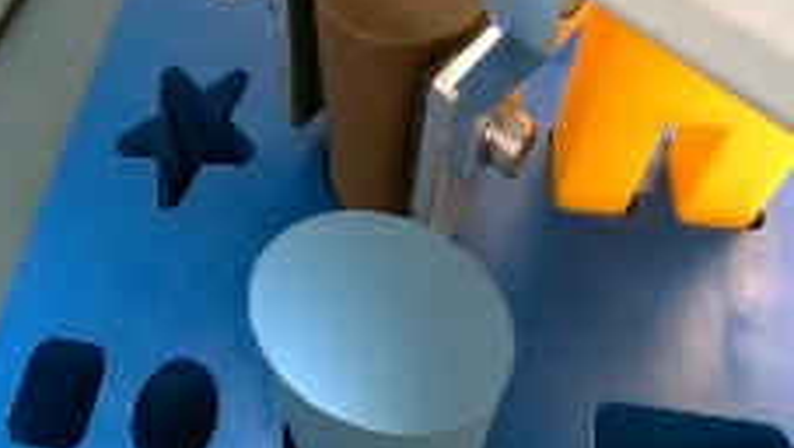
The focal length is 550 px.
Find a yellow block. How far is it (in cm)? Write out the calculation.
Pixel: (725, 162)
Edge pixels: (567, 99), (754, 216)
Size in the image = sqrt((754 - 567)**2 + (216 - 99)**2) = 221 px
Real size ~ 5.5 cm
Depth = focal length * real size / size in the image = 550 * 5.5 / 221 = 13.7 cm
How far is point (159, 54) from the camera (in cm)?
19.2
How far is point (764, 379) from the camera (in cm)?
12.9
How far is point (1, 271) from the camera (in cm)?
22.4
